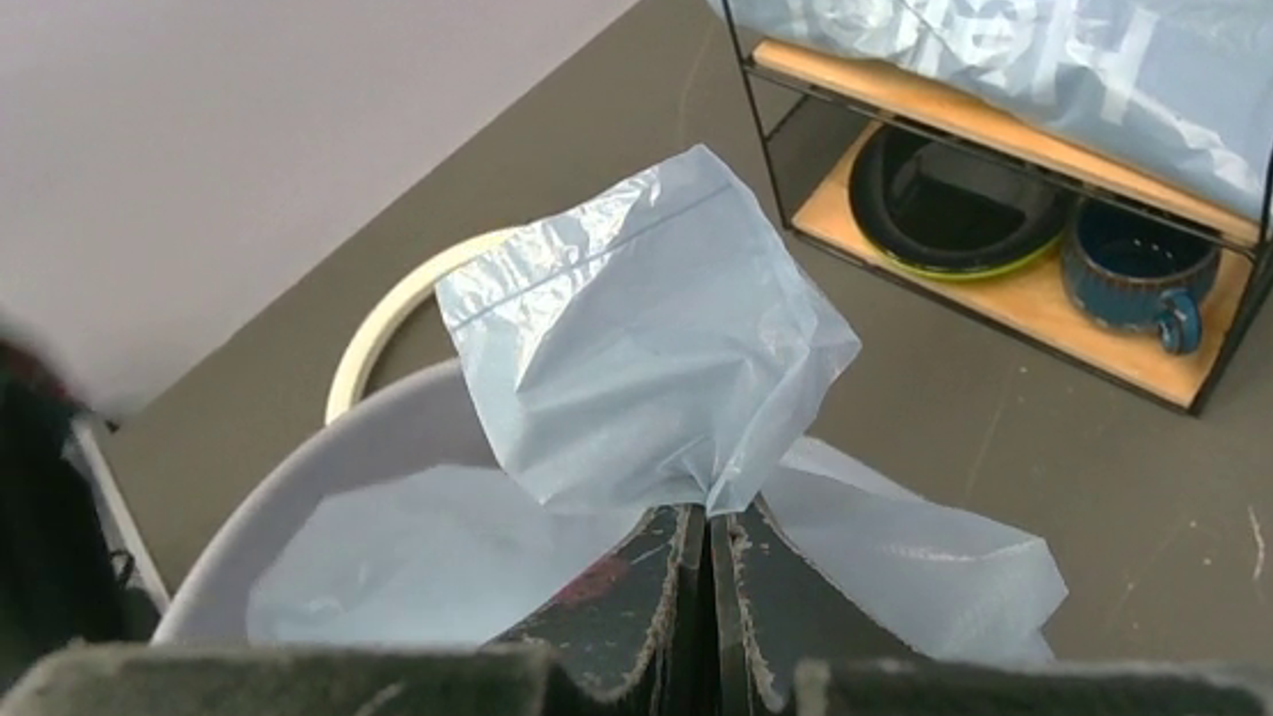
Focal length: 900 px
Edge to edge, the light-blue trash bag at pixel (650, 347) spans 4.6 cm.
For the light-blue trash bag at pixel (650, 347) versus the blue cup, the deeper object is the blue cup.
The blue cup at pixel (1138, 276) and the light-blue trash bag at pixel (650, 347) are 44.6 cm apart.
